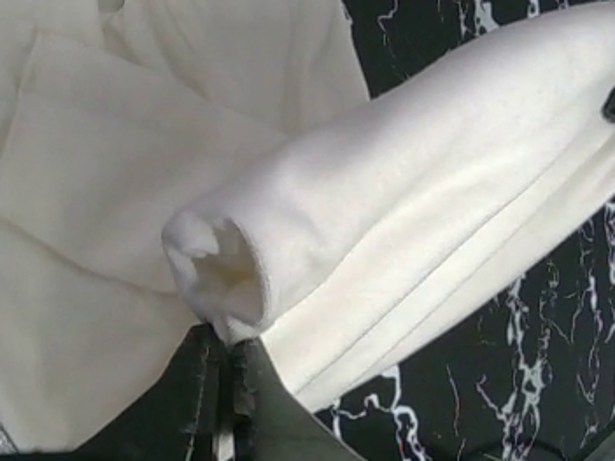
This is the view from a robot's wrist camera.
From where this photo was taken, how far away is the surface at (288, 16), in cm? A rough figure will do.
33 cm.
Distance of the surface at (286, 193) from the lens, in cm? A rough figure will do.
It's about 13 cm away.
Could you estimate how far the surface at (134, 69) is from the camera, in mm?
About 267 mm.
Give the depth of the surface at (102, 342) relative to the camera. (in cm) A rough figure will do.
It's about 26 cm away.
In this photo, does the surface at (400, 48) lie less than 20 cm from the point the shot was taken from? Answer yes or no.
No.
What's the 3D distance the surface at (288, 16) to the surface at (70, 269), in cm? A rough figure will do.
approx 16 cm
